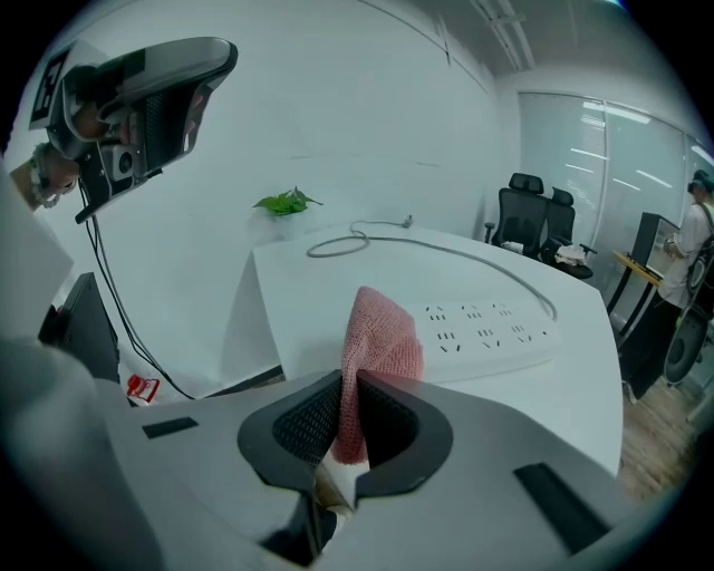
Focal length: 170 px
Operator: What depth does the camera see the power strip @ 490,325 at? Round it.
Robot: approx. 15 cm
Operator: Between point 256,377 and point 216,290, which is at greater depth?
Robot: point 256,377
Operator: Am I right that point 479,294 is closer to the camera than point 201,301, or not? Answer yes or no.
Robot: yes
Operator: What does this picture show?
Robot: A gripper holds a pink cloth over a white table with a power strip and its grey cable, in a room with a green plant, black office chairs and a person standing at the right.
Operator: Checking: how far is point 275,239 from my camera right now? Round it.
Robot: approx. 64 cm
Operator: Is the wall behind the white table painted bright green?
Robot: No, it is white.
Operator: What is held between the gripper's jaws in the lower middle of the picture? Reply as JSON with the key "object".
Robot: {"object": "pink cloth"}
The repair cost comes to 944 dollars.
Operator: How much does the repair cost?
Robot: The repair costs 944 dollars.
